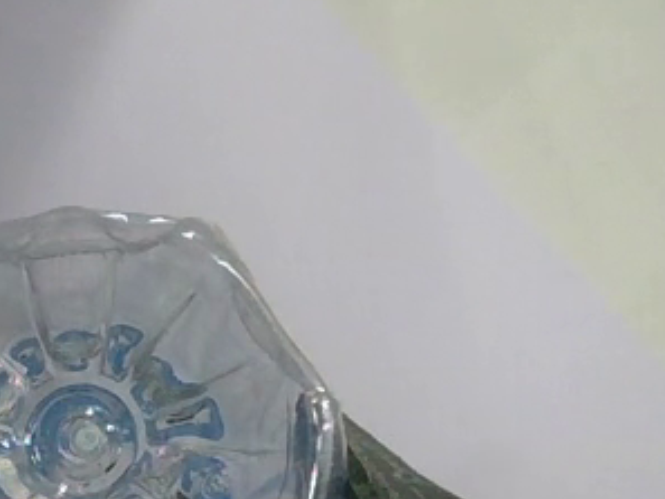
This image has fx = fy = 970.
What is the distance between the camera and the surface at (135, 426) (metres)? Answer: 0.102 m.
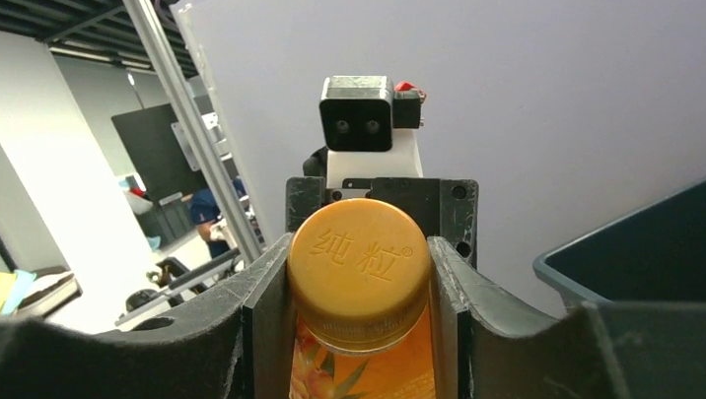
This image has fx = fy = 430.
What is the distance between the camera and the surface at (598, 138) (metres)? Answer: 0.725 m.
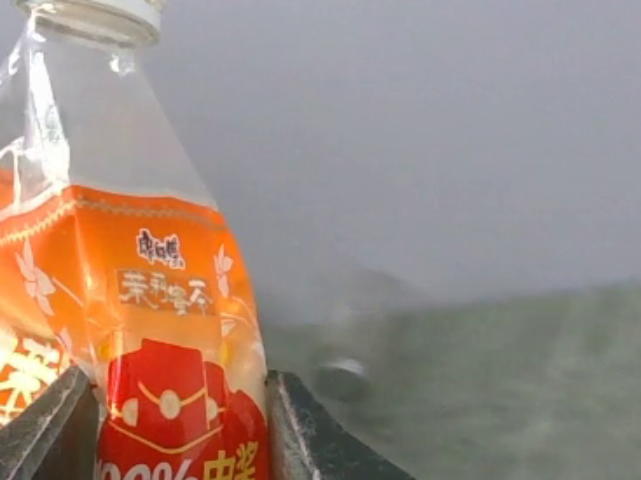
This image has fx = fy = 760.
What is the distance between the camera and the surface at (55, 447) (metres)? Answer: 0.097 m.
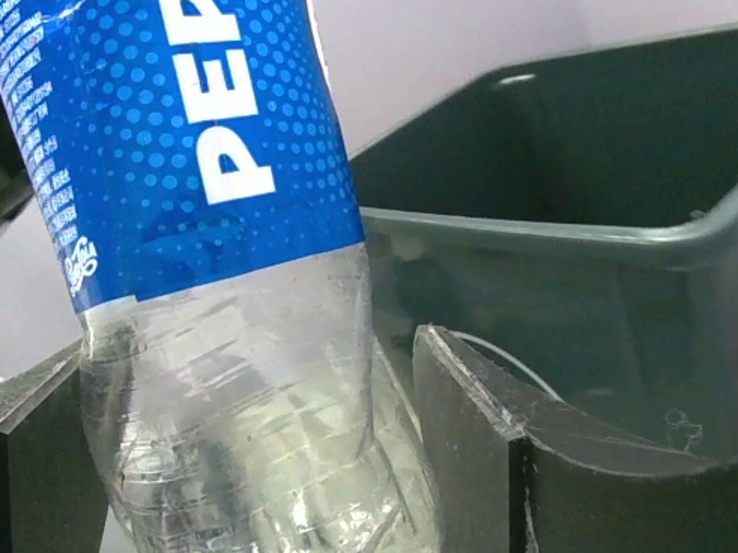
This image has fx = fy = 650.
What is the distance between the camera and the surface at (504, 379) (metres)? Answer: 0.108 m.
